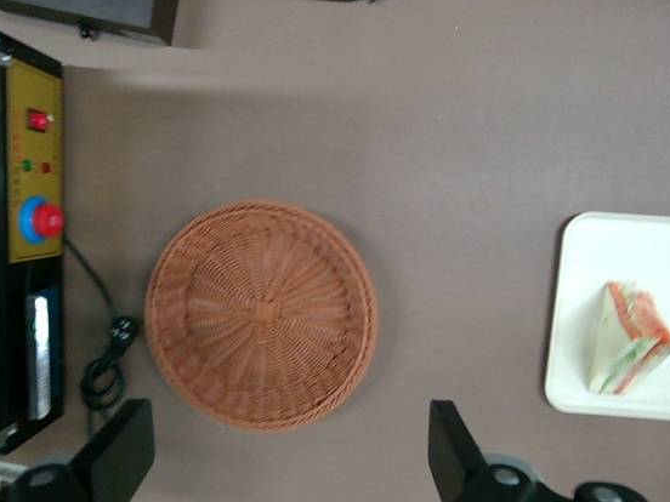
How far back from the lens is the tray at (579, 323)?
Options: 1272 millimetres | 5356 millimetres | 620 millimetres | 2610 millimetres
Answer:
620 millimetres
What distance is the spot at pixel (263, 153) from the camera at?
Options: 2046 millimetres | 618 millimetres | 3722 millimetres | 1125 millimetres
Answer:
618 millimetres
What is the depth separation between the spot at pixel (497, 490) and the spot at pixel (558, 353), the farther of the two?
Options: 525 millimetres | 368 millimetres | 258 millimetres
Answer:
525 millimetres
Report the depth value at the spot at pixel (9, 222).
Options: 334 millimetres | 528 millimetres
Answer:
528 millimetres
Give me the range from the camera to the spot at pixel (572, 132).
Options: 388 millimetres | 601 millimetres | 930 millimetres
Answer:
601 millimetres
In this picture, how far from the camera is the spot at pixel (121, 415)?
Options: 132 millimetres | 296 millimetres | 198 millimetres | 444 millimetres
Answer:
132 millimetres
Where along the depth axis is the spot at pixel (247, 97), counting from the camera?
Options: 418 millimetres | 614 millimetres | 285 millimetres | 194 millimetres
Answer:
614 millimetres
